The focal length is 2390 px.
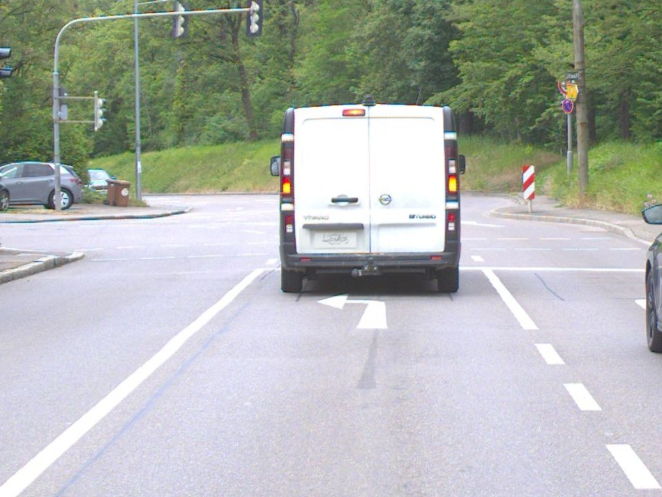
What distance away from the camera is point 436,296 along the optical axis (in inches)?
1000

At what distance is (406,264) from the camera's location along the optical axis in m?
24.0

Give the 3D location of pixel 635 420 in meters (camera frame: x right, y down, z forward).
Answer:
(1.74, 0.97, 13.64)

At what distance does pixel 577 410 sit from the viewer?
1423 centimetres

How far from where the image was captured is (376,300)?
2492 cm

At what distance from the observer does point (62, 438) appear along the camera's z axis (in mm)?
12883

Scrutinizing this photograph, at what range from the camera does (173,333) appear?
20.2 meters

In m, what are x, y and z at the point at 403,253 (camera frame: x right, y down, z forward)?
(0.73, 0.05, 24.07)

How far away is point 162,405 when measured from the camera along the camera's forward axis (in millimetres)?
14386

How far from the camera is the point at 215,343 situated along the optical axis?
19104 mm

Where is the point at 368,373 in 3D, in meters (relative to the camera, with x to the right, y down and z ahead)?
(0.26, 0.85, 16.53)

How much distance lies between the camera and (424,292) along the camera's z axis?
2618cm
